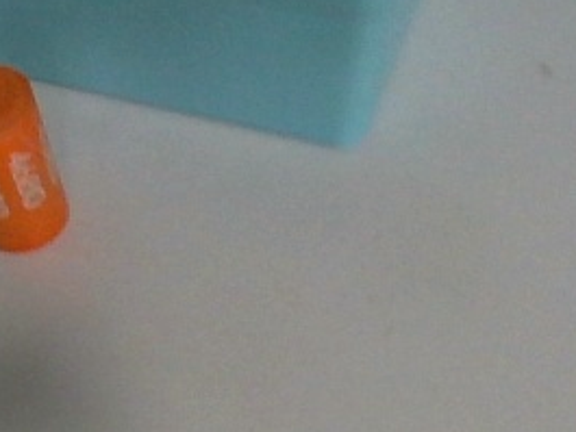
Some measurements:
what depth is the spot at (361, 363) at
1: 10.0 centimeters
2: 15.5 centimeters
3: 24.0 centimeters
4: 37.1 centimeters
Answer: 4
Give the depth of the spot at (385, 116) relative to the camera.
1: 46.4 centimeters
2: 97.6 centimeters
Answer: 1
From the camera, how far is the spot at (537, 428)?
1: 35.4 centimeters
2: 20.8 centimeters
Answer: 1
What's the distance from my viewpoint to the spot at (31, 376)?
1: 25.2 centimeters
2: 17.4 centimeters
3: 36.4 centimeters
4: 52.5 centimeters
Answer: 3
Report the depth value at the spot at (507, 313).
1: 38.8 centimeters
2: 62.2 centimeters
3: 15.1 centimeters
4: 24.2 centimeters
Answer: 1
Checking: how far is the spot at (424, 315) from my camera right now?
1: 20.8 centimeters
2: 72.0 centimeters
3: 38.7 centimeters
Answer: 3
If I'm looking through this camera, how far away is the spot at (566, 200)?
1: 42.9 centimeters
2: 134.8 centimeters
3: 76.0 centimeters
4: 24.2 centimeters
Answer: 1
